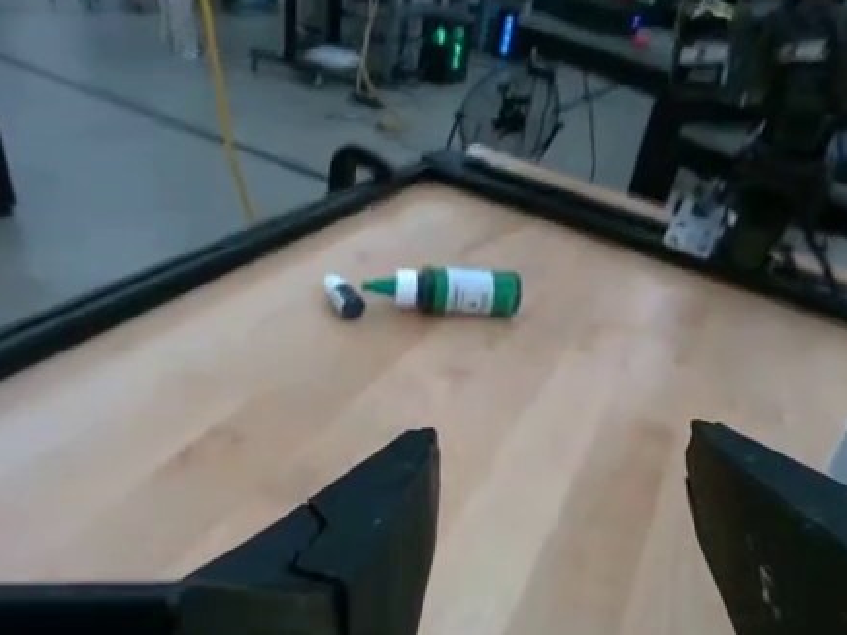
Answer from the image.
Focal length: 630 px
**Need to move the gripper away from the vial at column 344, row 298 — which way sideways should it go?
[a] right
[b] left**
a

**Is the bottle at column 455, row 292 to the left or right of the gripper in the image?
[a] right
[b] left**
b

